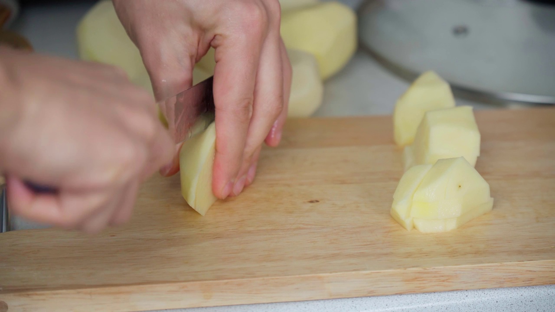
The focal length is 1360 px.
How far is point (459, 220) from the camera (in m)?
0.727
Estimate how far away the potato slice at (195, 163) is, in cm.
73.3
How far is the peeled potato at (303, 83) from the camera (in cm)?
84.2
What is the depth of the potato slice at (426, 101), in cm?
80.1
